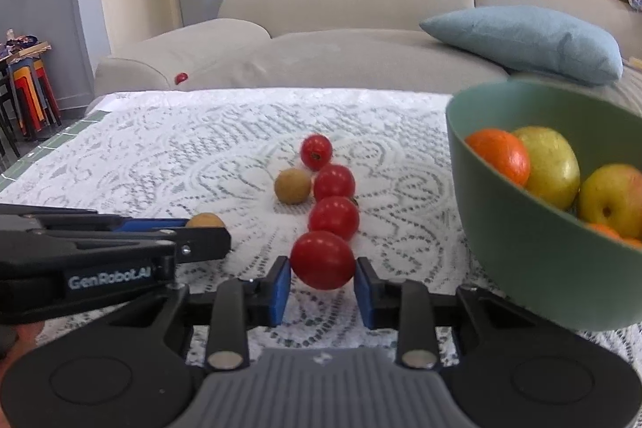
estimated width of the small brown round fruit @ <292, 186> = 1.1 in
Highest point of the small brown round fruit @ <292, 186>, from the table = 0.9 in
